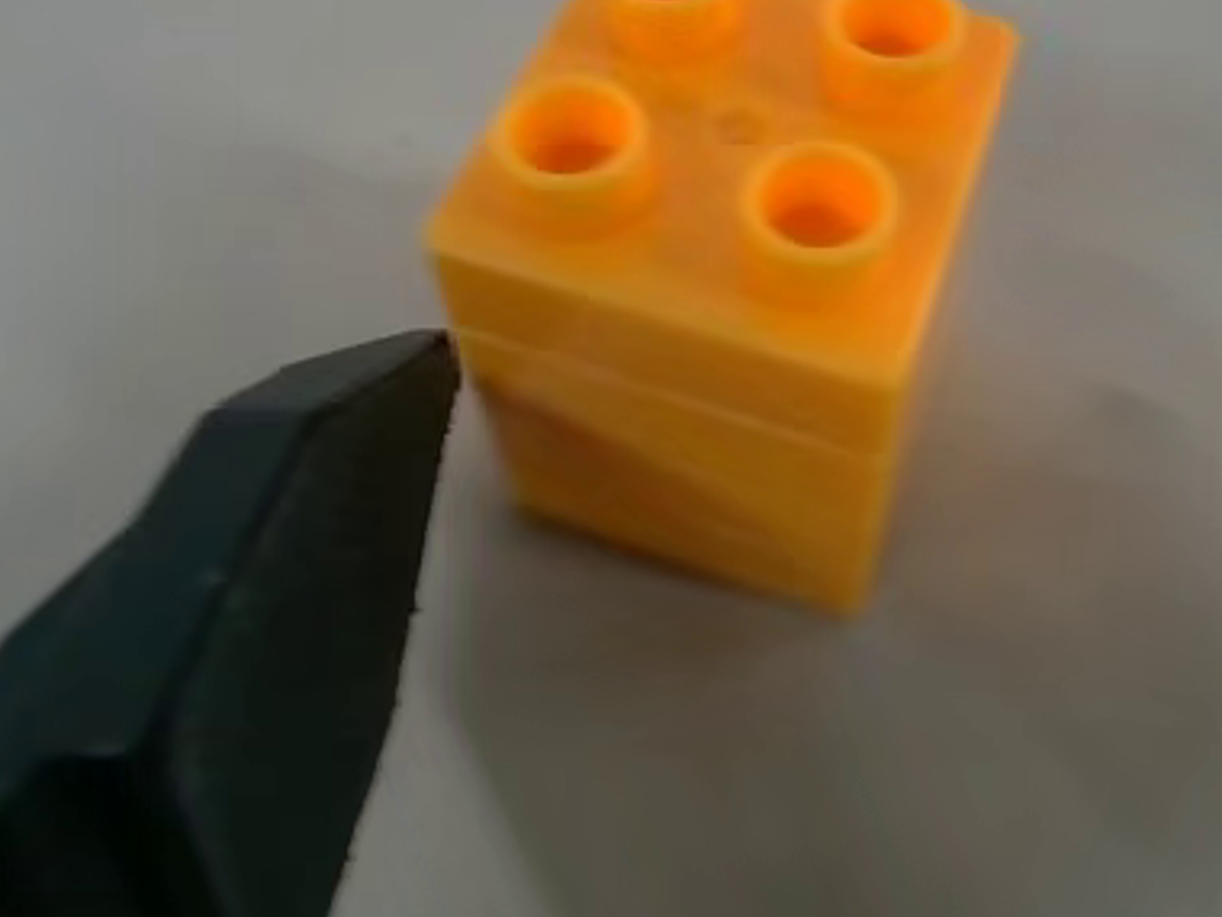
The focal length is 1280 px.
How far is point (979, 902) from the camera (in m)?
0.091
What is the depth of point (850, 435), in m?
0.085
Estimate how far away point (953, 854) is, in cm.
9.3
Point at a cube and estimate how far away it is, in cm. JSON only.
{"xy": [728, 265], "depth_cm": 8.5}
